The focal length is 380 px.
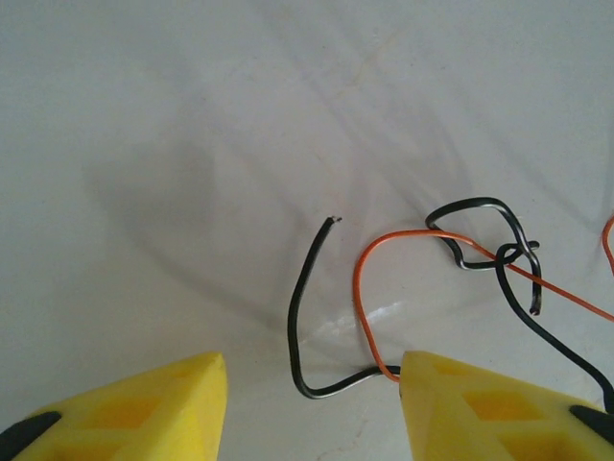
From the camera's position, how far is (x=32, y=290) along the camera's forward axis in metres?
0.09

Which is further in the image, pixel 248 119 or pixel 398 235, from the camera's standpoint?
pixel 398 235

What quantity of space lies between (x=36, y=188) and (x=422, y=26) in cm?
12.1

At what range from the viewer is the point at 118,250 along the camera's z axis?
9.6 cm

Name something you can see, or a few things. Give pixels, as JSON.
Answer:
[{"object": "thin orange cable", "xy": [357, 288]}, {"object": "black cable", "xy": [293, 327]}]

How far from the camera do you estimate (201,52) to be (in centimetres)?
9.9

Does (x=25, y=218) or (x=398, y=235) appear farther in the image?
(x=398, y=235)

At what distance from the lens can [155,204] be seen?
0.10m

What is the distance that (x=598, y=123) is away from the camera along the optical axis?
0.517 feet

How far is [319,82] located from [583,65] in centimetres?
11.7

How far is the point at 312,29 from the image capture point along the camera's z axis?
10.9 cm

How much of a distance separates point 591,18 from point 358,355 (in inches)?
6.34

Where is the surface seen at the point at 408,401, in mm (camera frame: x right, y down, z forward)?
(24, 40, 88)

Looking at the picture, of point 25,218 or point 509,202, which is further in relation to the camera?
point 509,202

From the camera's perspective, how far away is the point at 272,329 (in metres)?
0.11

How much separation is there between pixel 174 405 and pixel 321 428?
0.235 feet

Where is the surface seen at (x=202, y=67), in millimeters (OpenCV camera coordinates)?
(-28, -43, 99)

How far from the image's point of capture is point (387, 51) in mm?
119
